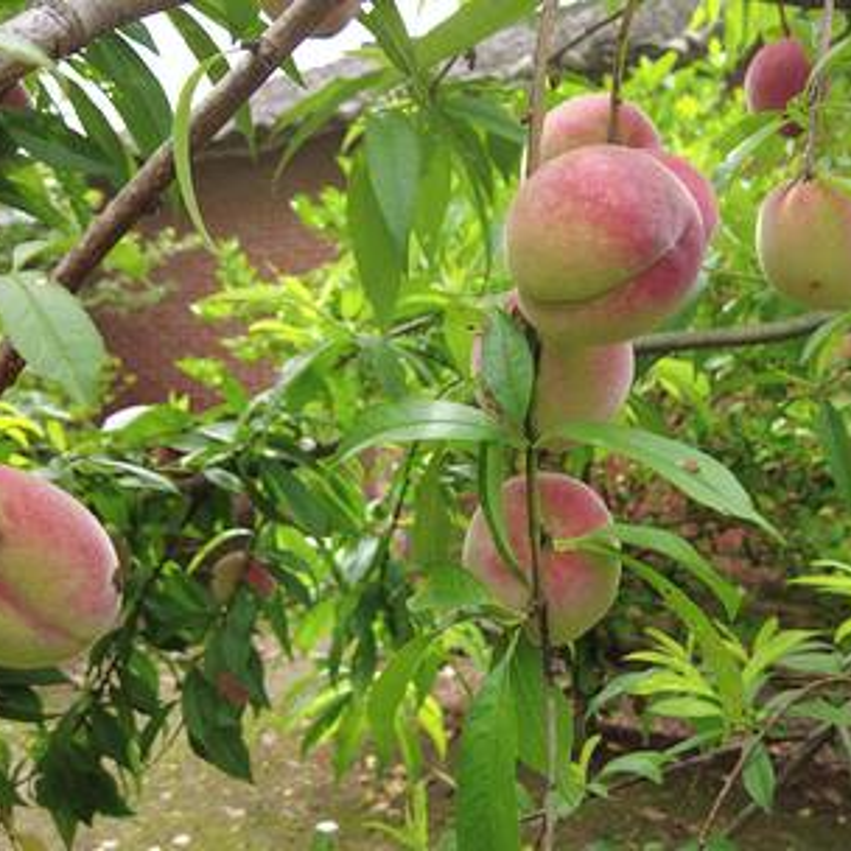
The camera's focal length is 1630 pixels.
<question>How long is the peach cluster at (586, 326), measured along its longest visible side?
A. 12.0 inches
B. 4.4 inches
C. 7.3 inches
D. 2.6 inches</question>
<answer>C</answer>
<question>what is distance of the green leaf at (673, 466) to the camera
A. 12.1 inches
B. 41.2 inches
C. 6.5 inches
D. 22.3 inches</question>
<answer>D</answer>
